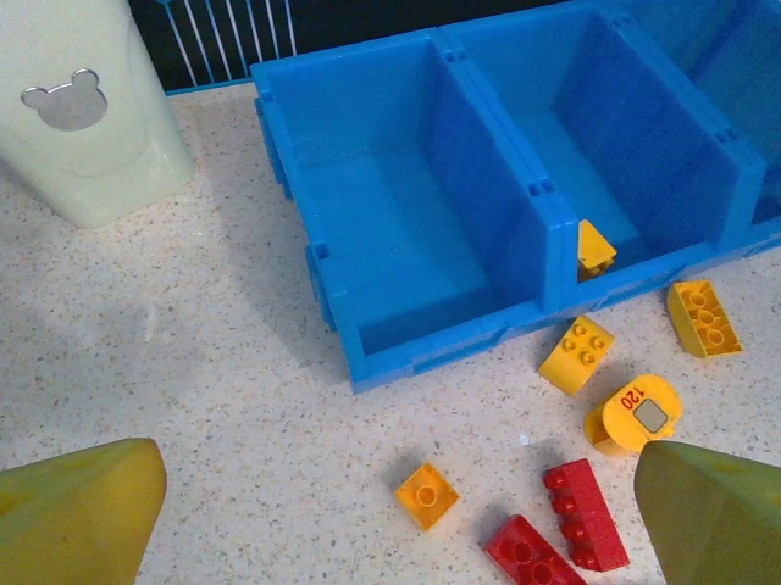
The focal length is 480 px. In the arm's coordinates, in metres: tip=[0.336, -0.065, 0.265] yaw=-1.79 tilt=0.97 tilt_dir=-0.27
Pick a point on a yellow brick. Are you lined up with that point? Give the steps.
Yellow brick: pixel (427, 494)
Where the gripper would land if lowered vertically: (372, 524)
Gap right in the picture ≈ 0.035 m
Gap up in the picture ≈ 0.018 m
Picture right, in the arm's axes = (cos(yaw), sin(yaw)) = (cos(-1.79), sin(-1.79)) = (-0.217, -0.976)
Picture up, in the arm's axes = (-sin(yaw), cos(yaw)) = (0.976, -0.217)
Move = gap right × picture right + gap up × picture up = 0.035 × (-0.217, -0.976) + 0.018 × (0.976, -0.217) = (0.010, -0.038) m
Target = tip + move = (0.336, -0.065) + (0.010, -0.038) = (0.346, -0.103) m
Length of the move = √(0.010² + (-0.038)²) = 0.039 m
Lined up (within 0.02 m)? 0.039 ≥ 0.02, so no
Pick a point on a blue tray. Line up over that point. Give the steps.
Blue tray: pixel (443, 157)
Where the gripper would land if lowered vertically: (372, 524)
Gap right in the picture ≈ 0.054 m
Gap up in the picture ≈ 0.292 m
Picture right, in the arm's axes = (cos(yaw), sin(yaw)) = (cos(-1.79), sin(-1.79)) = (-0.217, -0.976)
Picture up, in the arm's axes = (-sin(yaw), cos(yaw)) = (0.976, -0.217)
Move = gap right × picture right + gap up × picture up = 0.054 × (-0.217, -0.976) + 0.292 × (0.976, -0.217) = (0.273, -0.116) m
Target = tip + move = (0.336, -0.065) + (0.273, -0.116) = (0.609, -0.181) m
Length of the move = √(0.273² + (-0.116)²) = 0.297 m
Lined up before the move (within 0.02 m)? 0.297 ≥ 0.02, so no
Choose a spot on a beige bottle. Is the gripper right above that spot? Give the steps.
Beige bottle: pixel (90, 134)
Where the gripper would land if lowered vertically: (372, 524)
Gap right in the picture ≈ -0.213 m
Gap up in the picture ≈ 0.246 m
Picture right, in the arm's axes = (cos(yaw), sin(yaw)) = (cos(-1.79), sin(-1.79)) = (-0.217, -0.976)
Picture up, in the arm's axes = (-sin(yaw), cos(yaw)) = (0.976, -0.217)
Move = gap right × picture right + gap up × picture up = -0.213 × (-0.217, -0.976) + 0.246 × (0.976, -0.217) = (0.286, 0.155) m
Target = tip + move = (0.336, -0.065) + (0.286, 0.155) = (0.622, 0.090) m
Length of the move = √(0.286² + 0.155²) = 0.325 m
Lined up (within 0.02 m)? 0.325 ≥ 0.02, so no
